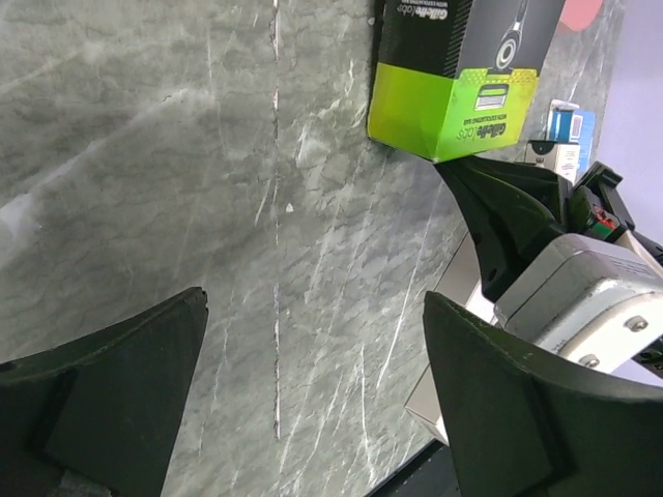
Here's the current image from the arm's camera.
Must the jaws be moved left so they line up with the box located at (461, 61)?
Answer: no
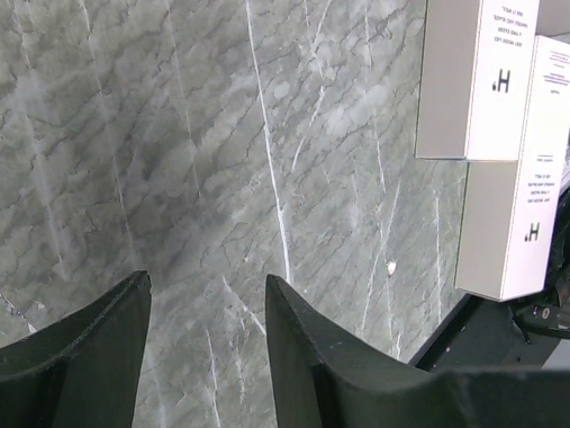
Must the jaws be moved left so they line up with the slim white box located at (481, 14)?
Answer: no
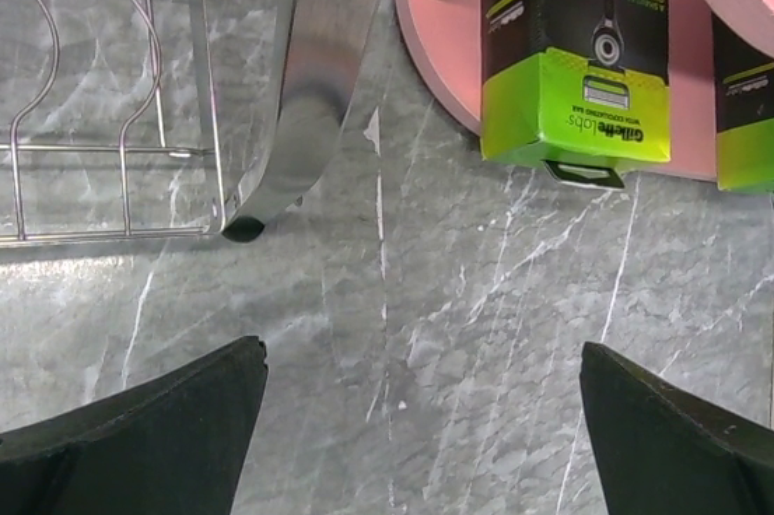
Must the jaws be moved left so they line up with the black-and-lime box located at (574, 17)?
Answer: no
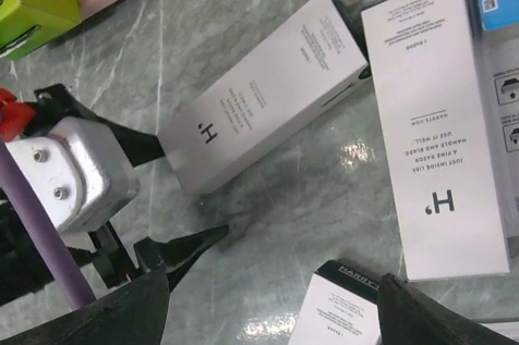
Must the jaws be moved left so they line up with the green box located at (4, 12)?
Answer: yes
